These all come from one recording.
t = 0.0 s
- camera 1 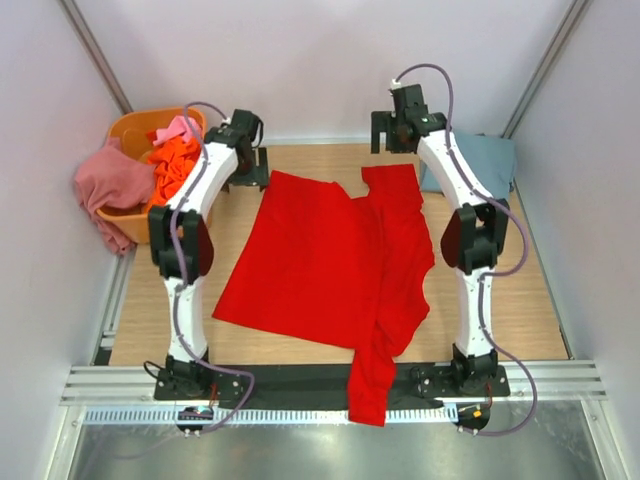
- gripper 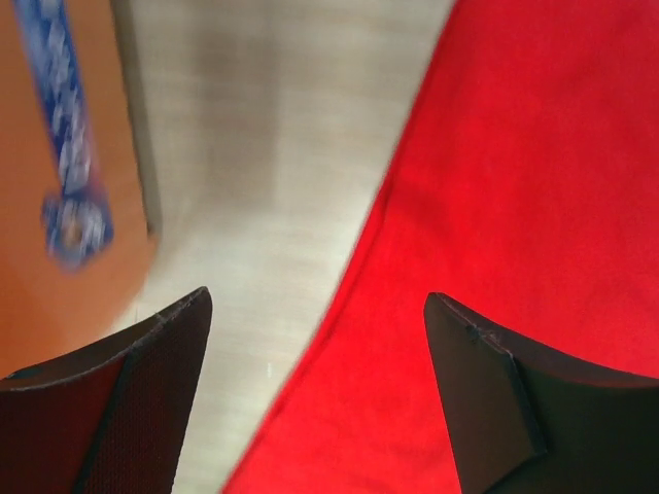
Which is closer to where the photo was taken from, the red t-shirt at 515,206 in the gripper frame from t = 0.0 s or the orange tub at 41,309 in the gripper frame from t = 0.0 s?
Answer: the orange tub
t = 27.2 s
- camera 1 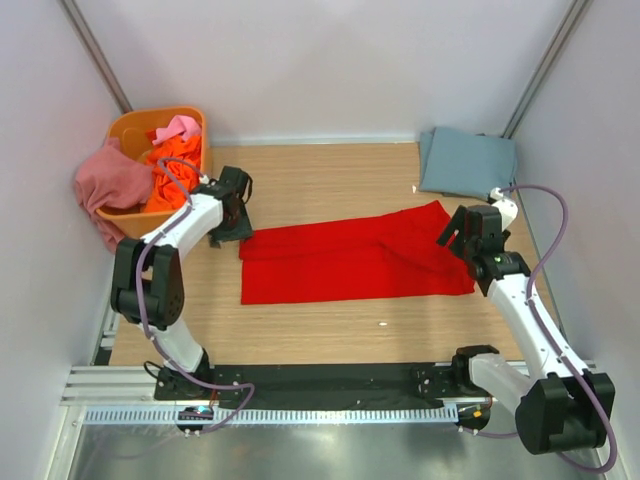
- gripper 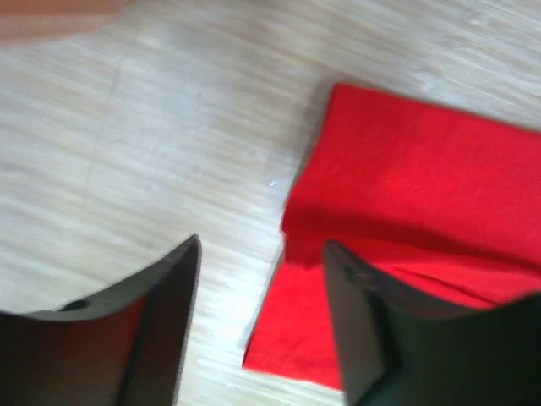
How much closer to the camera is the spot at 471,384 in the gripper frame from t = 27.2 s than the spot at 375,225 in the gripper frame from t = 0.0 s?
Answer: 200 millimeters
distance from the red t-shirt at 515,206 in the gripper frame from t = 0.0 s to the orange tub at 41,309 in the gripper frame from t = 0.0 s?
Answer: around 239 millimeters
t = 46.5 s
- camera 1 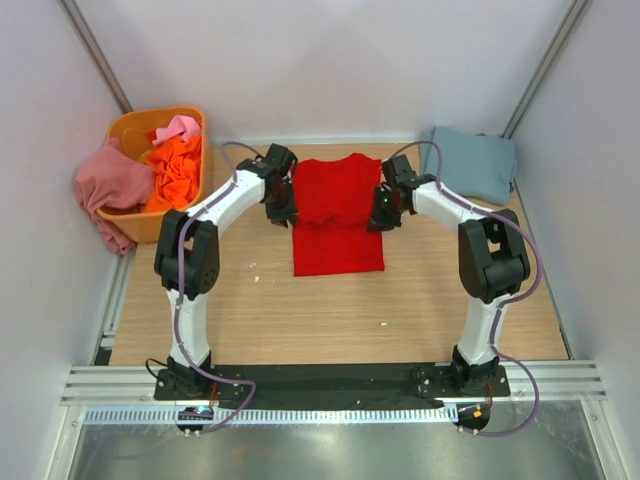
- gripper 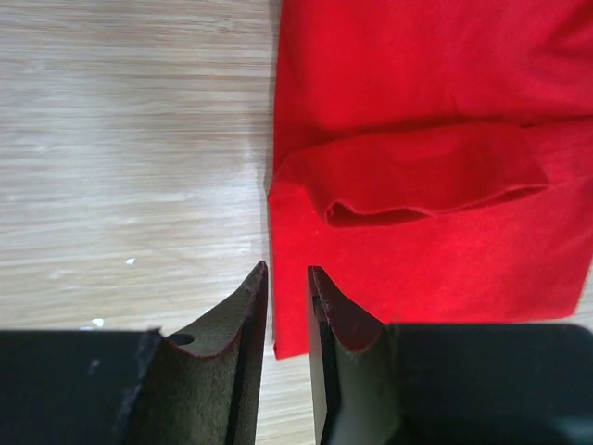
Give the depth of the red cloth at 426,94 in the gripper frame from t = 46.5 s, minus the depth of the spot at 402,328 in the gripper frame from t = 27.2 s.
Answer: 112 millimeters
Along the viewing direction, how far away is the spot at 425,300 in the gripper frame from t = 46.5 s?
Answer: around 251 millimeters
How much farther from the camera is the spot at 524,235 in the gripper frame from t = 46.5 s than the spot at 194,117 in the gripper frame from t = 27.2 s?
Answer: 57 millimeters
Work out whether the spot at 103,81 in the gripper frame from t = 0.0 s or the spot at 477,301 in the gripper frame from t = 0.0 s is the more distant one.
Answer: the spot at 477,301 in the gripper frame from t = 0.0 s
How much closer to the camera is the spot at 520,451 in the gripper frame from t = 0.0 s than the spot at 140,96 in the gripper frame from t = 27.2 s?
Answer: 105 millimeters
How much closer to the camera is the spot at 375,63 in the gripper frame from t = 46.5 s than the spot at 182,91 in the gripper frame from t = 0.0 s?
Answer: 63 millimeters
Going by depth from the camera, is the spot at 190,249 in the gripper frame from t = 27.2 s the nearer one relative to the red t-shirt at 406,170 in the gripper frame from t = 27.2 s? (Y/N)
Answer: Y
